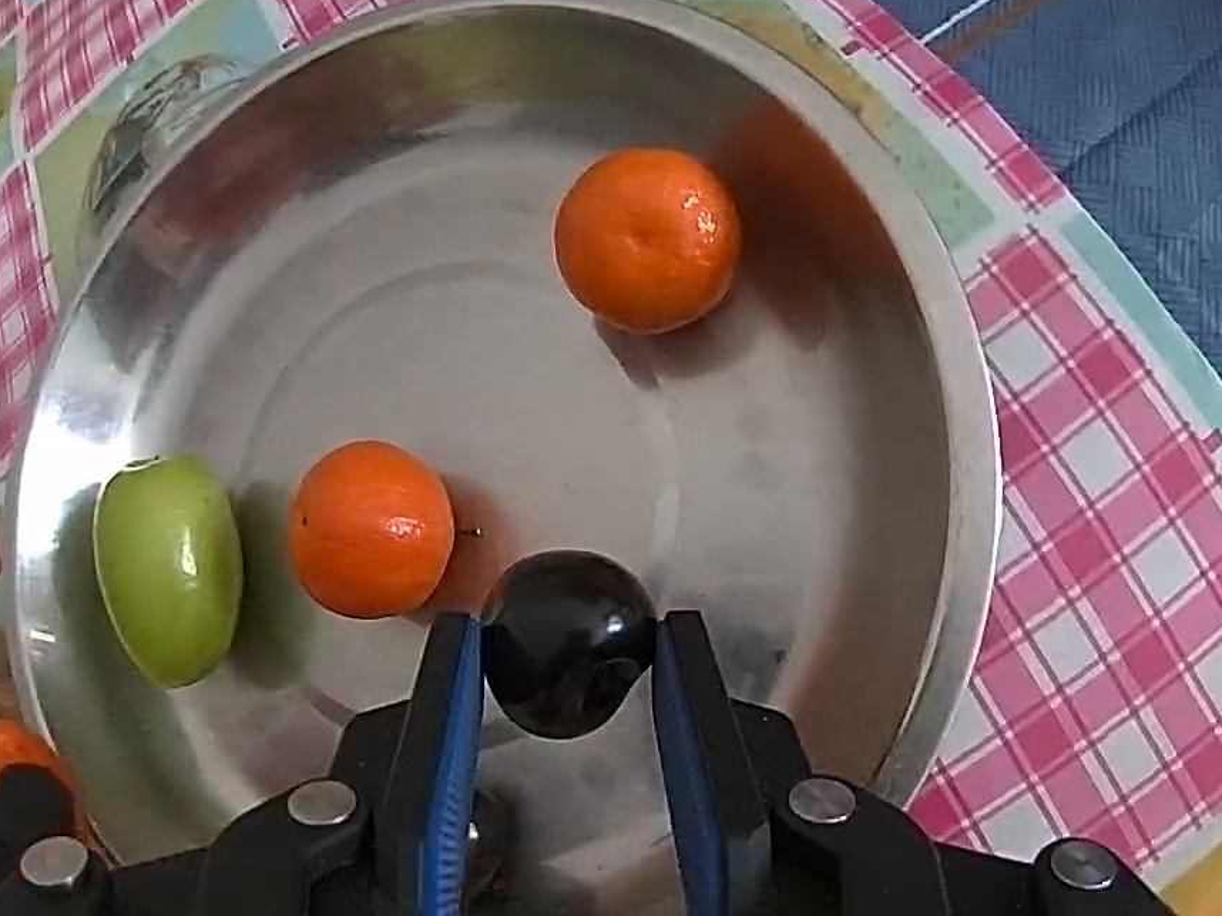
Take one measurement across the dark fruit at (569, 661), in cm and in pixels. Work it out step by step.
Physical span: about 2.7 cm
Edge pixels: (566, 550), (572, 737)
Span in pixels = sqrt((572 - 566)^2 + (737 - 550)^2) = 187 px
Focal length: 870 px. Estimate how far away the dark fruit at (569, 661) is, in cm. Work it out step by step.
Depth = focal length * physical span / span in pixels = 870 * 2.7 / 187 = 12.6 cm
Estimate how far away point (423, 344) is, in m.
0.207
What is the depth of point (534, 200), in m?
0.205
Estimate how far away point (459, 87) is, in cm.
20.5
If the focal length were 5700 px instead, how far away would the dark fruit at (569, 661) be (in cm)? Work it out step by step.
Depth = focal length * physical span / span in pixels = 5700 * 2.7 / 187 = 82.3 cm
